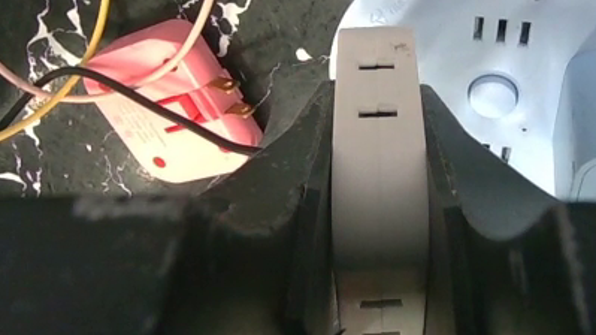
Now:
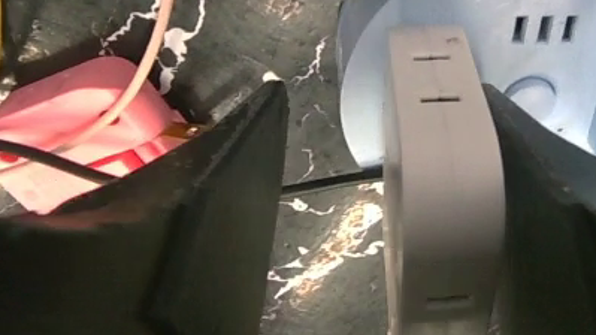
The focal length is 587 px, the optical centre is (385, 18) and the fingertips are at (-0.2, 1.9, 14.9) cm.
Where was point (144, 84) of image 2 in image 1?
[197, 41]
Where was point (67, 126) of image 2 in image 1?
[143, 68]
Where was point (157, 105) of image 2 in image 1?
[209, 61]
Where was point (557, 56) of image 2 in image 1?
[516, 58]
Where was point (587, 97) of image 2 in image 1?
[547, 102]
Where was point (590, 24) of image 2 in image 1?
[544, 33]
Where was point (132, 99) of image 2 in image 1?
[188, 52]
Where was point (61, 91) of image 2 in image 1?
[140, 40]
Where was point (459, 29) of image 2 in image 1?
[408, 34]
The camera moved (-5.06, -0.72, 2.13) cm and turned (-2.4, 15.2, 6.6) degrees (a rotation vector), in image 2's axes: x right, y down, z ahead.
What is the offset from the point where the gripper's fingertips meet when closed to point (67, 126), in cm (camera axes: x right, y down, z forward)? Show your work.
Match in image 1: (143, 68)
Lens distortion: small
Without the rotation = (143, 68) rotated by (2.4, -15.2, -6.6) degrees = (-57, 91)
Parallax in x = -57 - 67 = -124 px
Pixels from centre = -57 - 385 = -442 px
Depth = (focal length * move right - pixels from centre * move ahead) / parallax = (587 * (-5.06) - (-442) * 2.13) / (-124) = (-2970.22 - (-941.46)) / (-124) = -2028.76 / (-124) = 16.4 cm
Right of the camera = (x - centre x) * depth / focal length = (67 - 385) * 16.4 / 587 = -8.9 cm
Down from the camera = (y - centre y) * depth / focal length = (126 - 18) * 16.4 / 587 = 3.0 cm
From the fingertips = (right, down, depth) - fingertips = (-8.9, 3.0, 16.4) - (-0.2, 1.9, 14.9) = (-8.7, 1.1, 1.5) cm
Is that point where the fingertips would close? no
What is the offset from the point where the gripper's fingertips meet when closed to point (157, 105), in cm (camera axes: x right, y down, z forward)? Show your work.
Match in image 1: (209, 61)
Lens distortion: small
Without the rotation = (209, 61) rotated by (2.4, -15.2, -6.6) degrees = (27, 72)
Parallax in x = 27 - 157 = -130 px
Pixels from centre = 27 - 385 = -358 px
Depth = (focal length * move right - pixels from centre * move ahead) / parallax = (587 * (-5.06) - (-358) * 2.13) / (-130) = (-2970.22 - (-762.54)) / (-130) = -2207.68 / (-130) = 17.0 cm
Right of the camera = (x - centre x) * depth / focal length = (157 - 385) * 17.0 / 587 = -6.6 cm
Down from the camera = (y - centre y) * depth / focal length = (105 - 18) * 17.0 / 587 = 2.5 cm
From the fingertips = (right, down, depth) - fingertips = (-6.6, 2.5, 17.0) - (-0.2, 1.9, 14.9) = (-6.4, 0.6, 2.1) cm
Is that point where the fingertips would close? no
